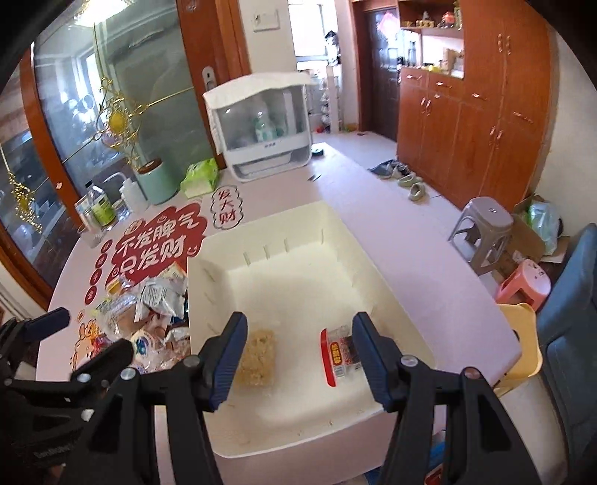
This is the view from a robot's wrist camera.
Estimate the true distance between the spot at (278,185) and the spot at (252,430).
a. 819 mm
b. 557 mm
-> b.
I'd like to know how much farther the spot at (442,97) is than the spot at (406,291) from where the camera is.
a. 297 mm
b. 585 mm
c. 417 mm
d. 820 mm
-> d.
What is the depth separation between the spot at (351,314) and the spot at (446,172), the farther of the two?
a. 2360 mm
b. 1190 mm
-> b.
